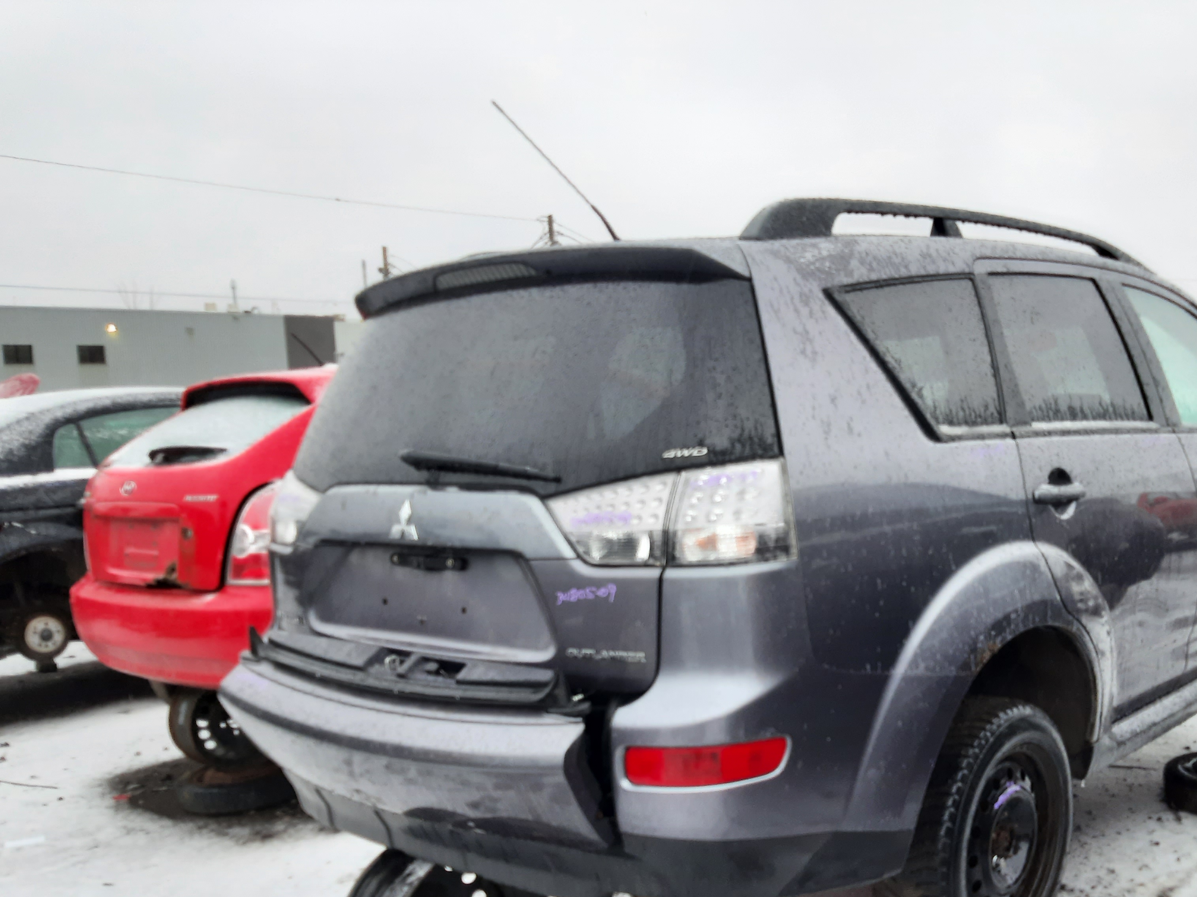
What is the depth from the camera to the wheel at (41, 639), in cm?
608.0
